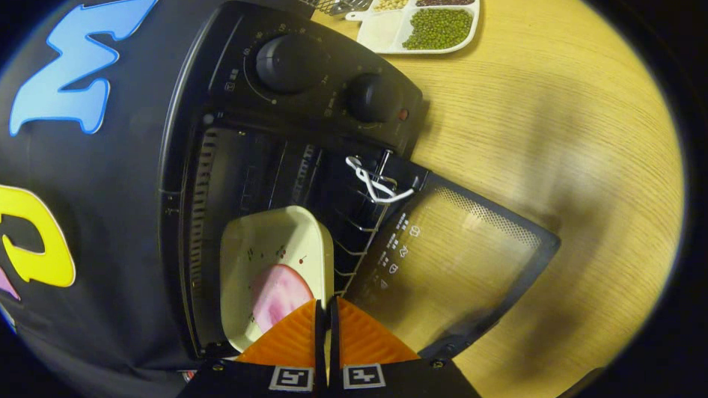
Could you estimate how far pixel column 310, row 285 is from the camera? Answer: ~14.1 cm.
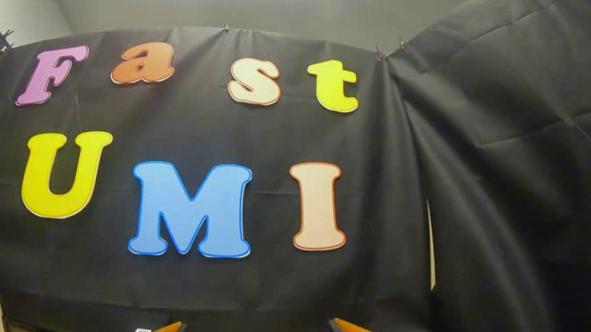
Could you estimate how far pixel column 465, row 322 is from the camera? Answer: ~63.3 cm.
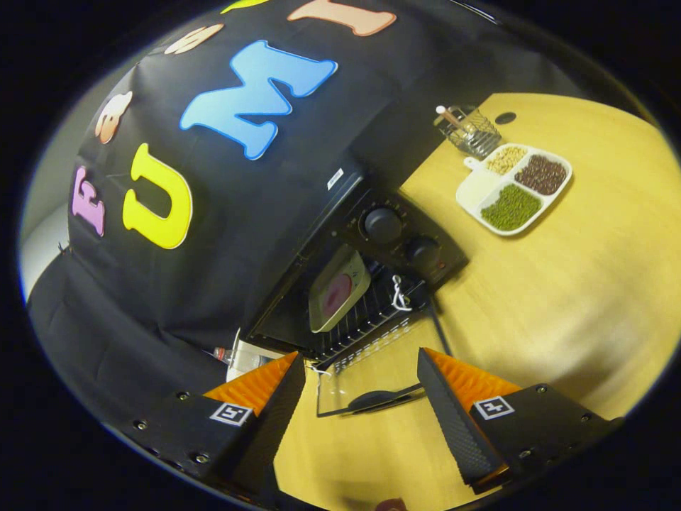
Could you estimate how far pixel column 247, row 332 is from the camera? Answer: ~30.6 cm.
